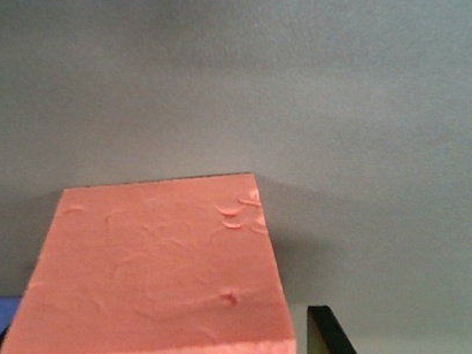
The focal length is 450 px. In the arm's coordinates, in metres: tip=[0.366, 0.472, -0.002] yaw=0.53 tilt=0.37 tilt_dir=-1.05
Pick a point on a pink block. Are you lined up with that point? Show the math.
Pink block: at (152, 321)
Spot straight below the gripper: (178, 310)
Offset right in the picture ~ -0.001 m
Offset up in the picture ~ 0.056 m (as if seen from straight overhead; perspective puts the point's pixel below the landing spot)
Picture right, in the arm's axes = (cos(yaw), sin(yaw)) = (cos(0.53), sin(0.53)) = (0.863, 0.506)
Picture up, in the arm's axes = (-sin(yaw), cos(yaw)) = (-0.506, 0.863)
Move = offset right * picture right + offset up * picture up = -0.001 * (0.863, 0.506) + 0.056 * (-0.506, 0.863) = (-0.029, 0.048) m
Goal = tip + move = (0.366, 0.472) + (-0.029, 0.048) = (0.337, 0.520) m
Length of the move = sqrt((-0.029)**2 + 0.048**2) = 0.056 m
Lined up (within 0.02 m)? 0.056 >= 0.02, so no
